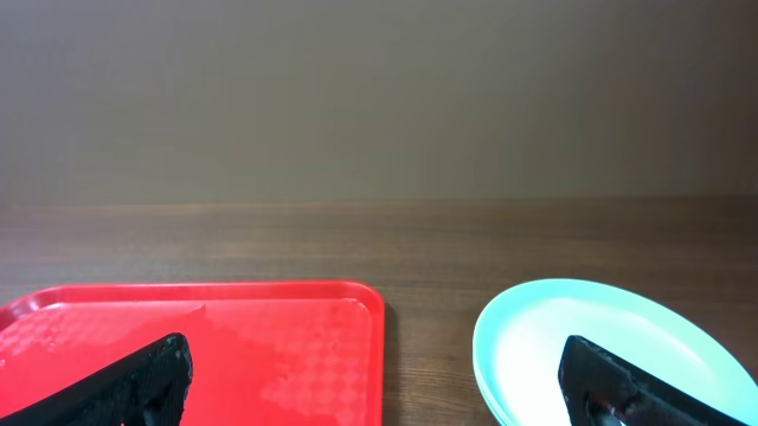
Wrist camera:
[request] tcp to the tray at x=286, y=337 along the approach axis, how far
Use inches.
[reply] 8.0
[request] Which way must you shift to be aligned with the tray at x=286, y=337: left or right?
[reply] left
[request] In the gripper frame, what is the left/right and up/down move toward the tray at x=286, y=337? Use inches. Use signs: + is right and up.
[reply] (-3.3, -7.2)
